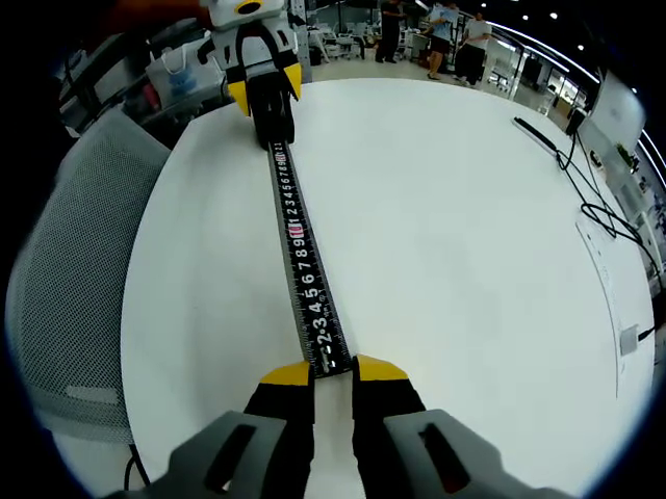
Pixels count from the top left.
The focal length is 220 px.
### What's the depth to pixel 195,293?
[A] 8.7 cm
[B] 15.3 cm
B

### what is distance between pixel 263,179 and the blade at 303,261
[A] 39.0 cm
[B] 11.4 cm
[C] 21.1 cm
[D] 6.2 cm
B

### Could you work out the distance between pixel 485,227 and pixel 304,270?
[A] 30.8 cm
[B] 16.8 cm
B

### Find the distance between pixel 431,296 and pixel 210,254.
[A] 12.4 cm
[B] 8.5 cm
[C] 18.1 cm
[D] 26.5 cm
C

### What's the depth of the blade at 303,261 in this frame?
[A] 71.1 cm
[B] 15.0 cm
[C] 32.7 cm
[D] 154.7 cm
B

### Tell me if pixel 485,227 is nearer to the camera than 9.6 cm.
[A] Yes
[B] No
B

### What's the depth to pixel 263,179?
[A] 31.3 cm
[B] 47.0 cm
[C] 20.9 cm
C

